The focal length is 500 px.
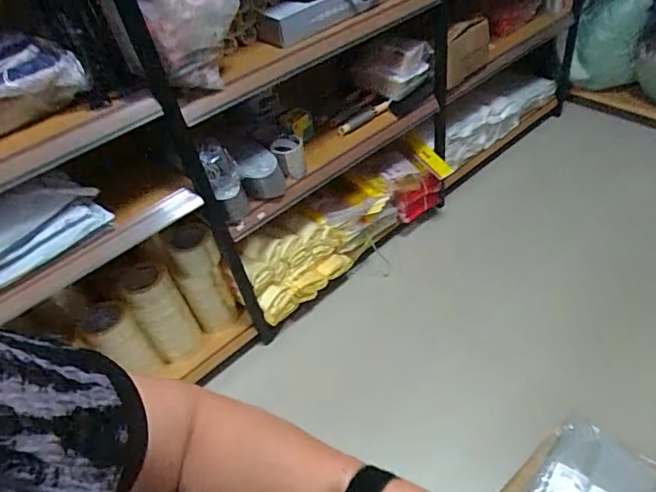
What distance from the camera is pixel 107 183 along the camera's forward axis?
116.9 cm

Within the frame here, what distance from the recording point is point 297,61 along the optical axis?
50.66 inches

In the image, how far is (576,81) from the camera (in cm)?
213.4

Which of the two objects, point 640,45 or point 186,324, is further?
point 640,45

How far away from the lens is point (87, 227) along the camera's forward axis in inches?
45.75

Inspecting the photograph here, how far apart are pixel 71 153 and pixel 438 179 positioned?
4.031 feet

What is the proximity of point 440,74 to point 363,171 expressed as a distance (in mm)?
452

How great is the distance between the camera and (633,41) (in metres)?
1.92

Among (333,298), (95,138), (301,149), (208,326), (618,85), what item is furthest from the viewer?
(618,85)

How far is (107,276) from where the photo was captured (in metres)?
1.43

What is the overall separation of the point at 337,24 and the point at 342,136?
36.3 cm

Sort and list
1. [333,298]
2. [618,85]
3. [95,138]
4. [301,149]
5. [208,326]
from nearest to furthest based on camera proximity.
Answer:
[95,138]
[301,149]
[208,326]
[333,298]
[618,85]

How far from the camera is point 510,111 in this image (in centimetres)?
207.4

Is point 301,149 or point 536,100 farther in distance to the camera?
point 536,100

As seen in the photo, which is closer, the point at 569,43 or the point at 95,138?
the point at 95,138

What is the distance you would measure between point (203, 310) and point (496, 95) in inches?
55.86

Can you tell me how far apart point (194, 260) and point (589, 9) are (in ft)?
5.87

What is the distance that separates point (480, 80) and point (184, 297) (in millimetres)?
1251

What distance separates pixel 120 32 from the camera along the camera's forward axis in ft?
3.45

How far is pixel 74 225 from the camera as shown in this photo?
1.15 metres

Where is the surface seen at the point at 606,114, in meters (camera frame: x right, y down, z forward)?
(1.244, -0.586, 2.105)

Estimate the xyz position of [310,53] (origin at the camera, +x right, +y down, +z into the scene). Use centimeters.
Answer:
(-4.0, -48.2, 126.0)

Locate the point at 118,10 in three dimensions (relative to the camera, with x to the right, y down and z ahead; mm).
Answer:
(-401, -455, 1014)
